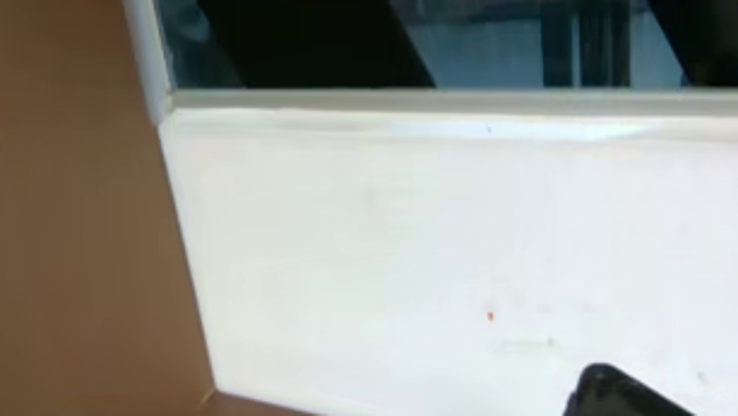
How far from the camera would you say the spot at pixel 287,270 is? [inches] 33.2 in.
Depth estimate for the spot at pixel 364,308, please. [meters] 0.826 m.
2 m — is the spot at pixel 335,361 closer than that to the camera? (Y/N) Y.
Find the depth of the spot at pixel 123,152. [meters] 0.769 m.
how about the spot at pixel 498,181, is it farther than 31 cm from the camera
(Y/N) Y.
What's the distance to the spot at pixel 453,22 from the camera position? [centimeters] 71.2 cm.
